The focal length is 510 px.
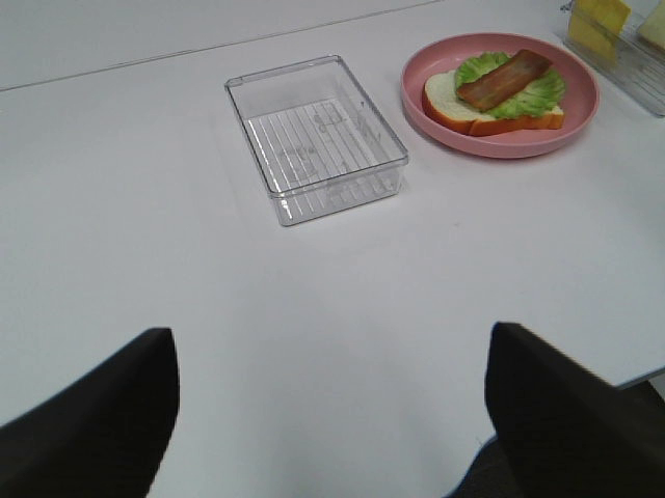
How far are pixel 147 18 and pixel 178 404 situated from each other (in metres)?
0.75

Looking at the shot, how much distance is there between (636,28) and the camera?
68.2 centimetres

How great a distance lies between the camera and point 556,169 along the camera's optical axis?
0.52 meters

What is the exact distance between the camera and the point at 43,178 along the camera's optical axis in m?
0.53

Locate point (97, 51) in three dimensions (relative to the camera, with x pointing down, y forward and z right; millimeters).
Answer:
(-234, 689, -311)

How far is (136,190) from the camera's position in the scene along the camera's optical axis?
514 millimetres

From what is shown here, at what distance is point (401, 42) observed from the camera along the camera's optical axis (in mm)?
684

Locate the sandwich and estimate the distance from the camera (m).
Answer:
(498, 90), 0.551 m

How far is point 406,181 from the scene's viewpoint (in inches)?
20.17

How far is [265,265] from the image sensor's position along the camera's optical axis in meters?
0.45

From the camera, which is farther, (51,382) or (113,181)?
(113,181)

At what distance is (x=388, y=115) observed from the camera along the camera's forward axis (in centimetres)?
58.2

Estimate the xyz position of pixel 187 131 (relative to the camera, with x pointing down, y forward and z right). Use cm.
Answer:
(-10.6, 57.3, -16.0)

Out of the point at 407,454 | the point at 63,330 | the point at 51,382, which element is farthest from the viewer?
the point at 63,330

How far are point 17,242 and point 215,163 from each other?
195mm

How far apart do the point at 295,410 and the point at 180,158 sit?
30.3 cm

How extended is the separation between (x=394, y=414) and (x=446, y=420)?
36 mm

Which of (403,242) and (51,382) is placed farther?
(403,242)
